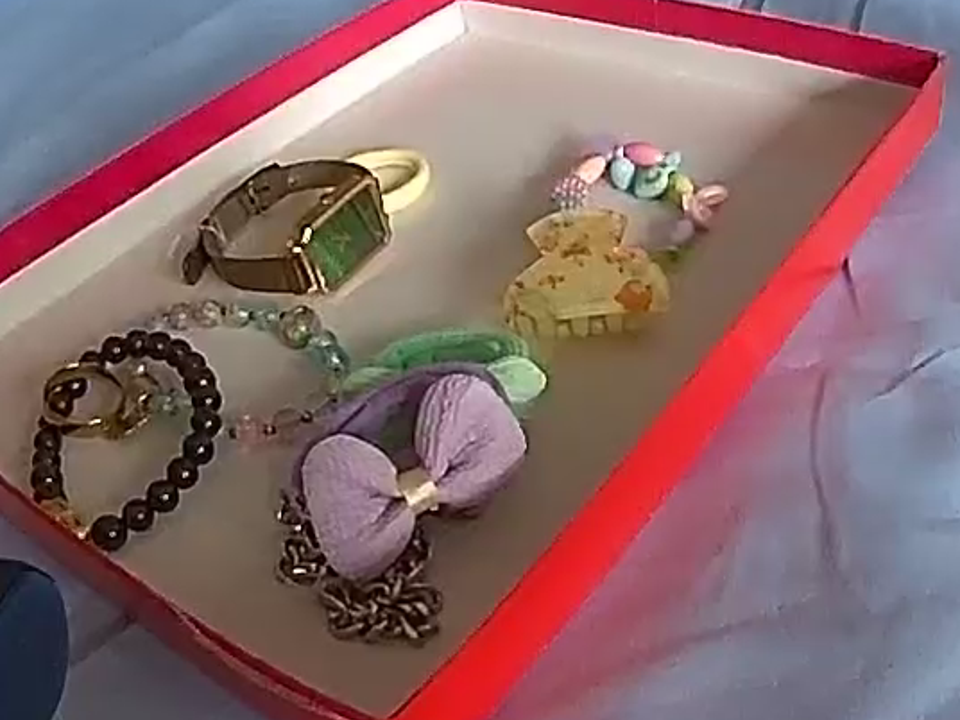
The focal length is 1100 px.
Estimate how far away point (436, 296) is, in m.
0.304
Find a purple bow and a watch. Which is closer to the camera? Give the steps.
Purple bow: pixel (470, 439), depth ≈ 21.8 cm
Watch: pixel (350, 221), depth ≈ 31.5 cm
Depths: 21.8 < 31.5
Closer: purple bow
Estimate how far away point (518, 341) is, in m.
0.260
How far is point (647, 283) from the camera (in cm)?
27.0
